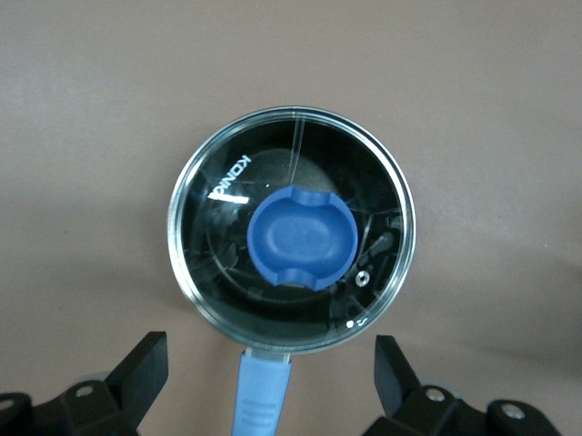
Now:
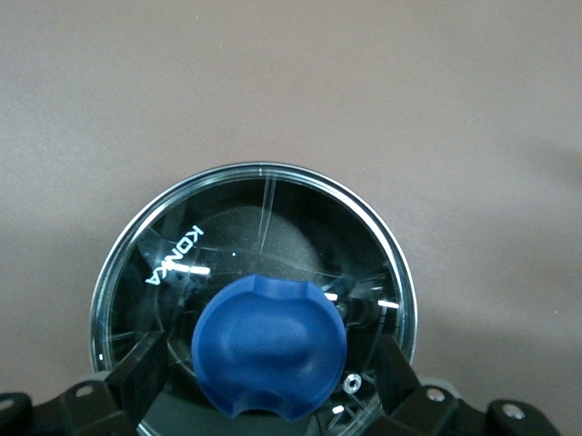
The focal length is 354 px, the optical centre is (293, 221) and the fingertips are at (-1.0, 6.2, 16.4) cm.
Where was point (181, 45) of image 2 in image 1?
[221, 6]
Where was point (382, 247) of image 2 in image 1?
[389, 176]
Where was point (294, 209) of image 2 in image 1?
[318, 151]
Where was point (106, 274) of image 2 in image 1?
[178, 193]
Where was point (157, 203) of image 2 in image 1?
[214, 138]
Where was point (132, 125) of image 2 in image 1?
[182, 79]
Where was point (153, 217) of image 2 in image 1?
[212, 148]
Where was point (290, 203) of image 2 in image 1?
[315, 145]
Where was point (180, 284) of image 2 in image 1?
[230, 205]
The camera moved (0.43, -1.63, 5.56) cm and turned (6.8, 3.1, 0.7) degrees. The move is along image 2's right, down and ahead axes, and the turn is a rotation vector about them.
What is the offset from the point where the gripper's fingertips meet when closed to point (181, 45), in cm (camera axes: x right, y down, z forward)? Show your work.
In image 1: (221, 6)
Lens distortion: small
Corrected for the turn = (221, 6) rotated by (-6.8, -3.1, -0.7) degrees = (204, 59)
Shift in x = 204 − 181 = 23 px
Pixels from centre = 204 − 293 = -89 px
Depth = (focal length × move right − pixels from centre × move ahead) ÷ shift = (354 × 0.43 − (-89) × 5.56) ÷ 23 = (152.22 − (-494.84)) ÷ 23 = 647.06 ÷ 23 = 28.1 cm
Right of the camera ≈ -9.0 cm
Down from the camera ≈ -14.2 cm
Offset = (right, down, depth) − fingertips = (-9.0, -14.2, 28.1) − (-1.0, 6.2, 16.4) = (-8.0, -20.4, 11.7) cm
If I closed now, would that point be between the fingertips? no
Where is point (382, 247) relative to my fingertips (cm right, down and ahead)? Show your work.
In image 1: (389, 176)
Lens distortion: small
Corrected for the turn = (389, 176) rotated by (-6.8, -3.1, -0.7) degrees = (368, 218)
Shift in y = 218 − 247 = -29 px
Pixels from centre = 218 − 221 = -3 px
Depth = (focal length × move down − pixels from centre × move ahead) ÷ shift = (354 × (-1.63) − (-3) × 5.56) ÷ (-29) = (-577.02 − (-16.68)) ÷ (-29) = -560.34 ÷ (-29) = 19.3 cm
Right of the camera = (x − centre x) × depth ÷ focal length = (382 − 293) × 19.3 ÷ 354 = 4.9 cm
Down from the camera = (y − centre y) × depth ÷ focal length = (247 − 221) × 19.3 ÷ 354 = 1.4 cm
Offset = (right, down, depth) − fingertips = (4.9, 1.4, 19.3) − (-1.0, 6.2, 16.4) = (5.9, -4.8, 2.9) cm
If I closed now, would that point be between the fingertips? no
